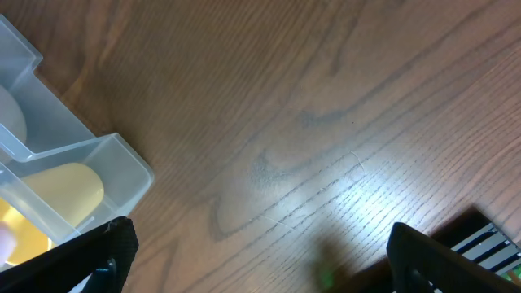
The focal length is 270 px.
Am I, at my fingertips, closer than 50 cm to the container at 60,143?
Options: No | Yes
Yes
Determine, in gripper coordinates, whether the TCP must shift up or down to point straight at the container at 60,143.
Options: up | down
down
